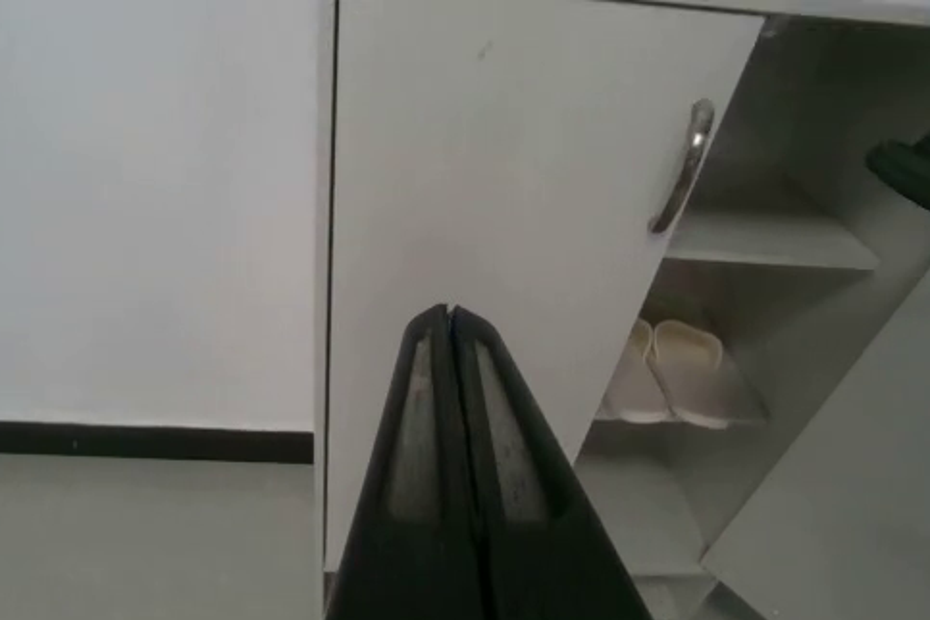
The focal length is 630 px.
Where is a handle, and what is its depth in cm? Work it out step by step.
Position in the image: (701, 112)
Opposite edges: (661, 231), (709, 101)
Size in pixels = √((709 − 661)² + (231 − 101)²) = 139 px
Real size ≈ 8.5 cm
Depth = focal length × real size ÷ size in pixels = 630 × 8.5 ÷ 139 = 38.5 cm
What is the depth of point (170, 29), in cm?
59.2
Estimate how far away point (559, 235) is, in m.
0.429
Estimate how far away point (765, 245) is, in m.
0.556
